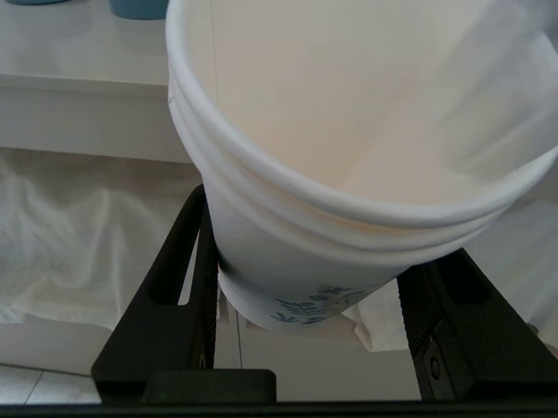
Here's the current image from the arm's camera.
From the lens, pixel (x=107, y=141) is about 44.6cm away.
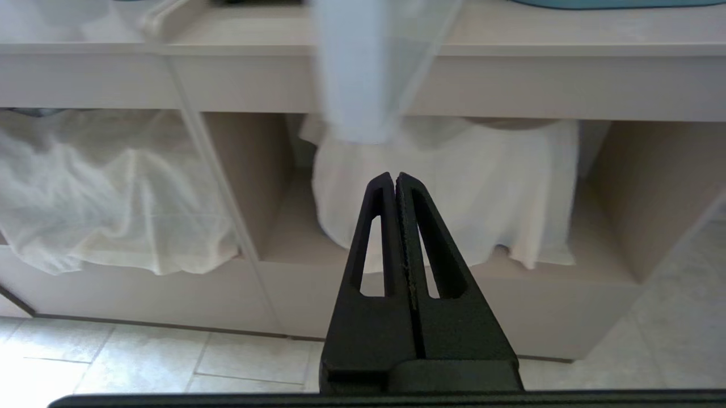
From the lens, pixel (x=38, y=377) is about 109.1cm away.
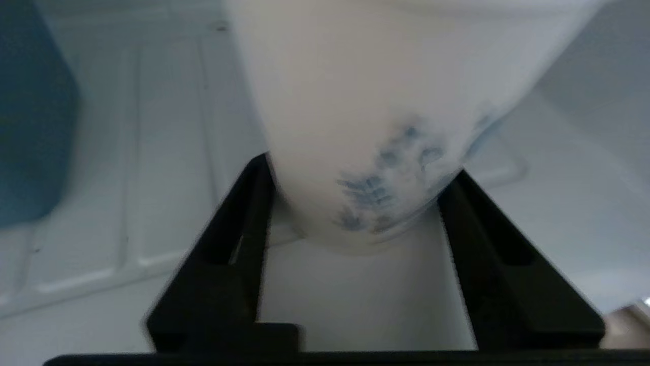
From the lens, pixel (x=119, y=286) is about 10.3cm away.
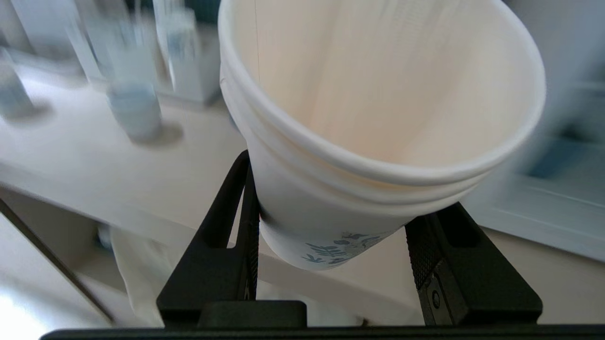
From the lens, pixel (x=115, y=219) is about 50.2cm away.
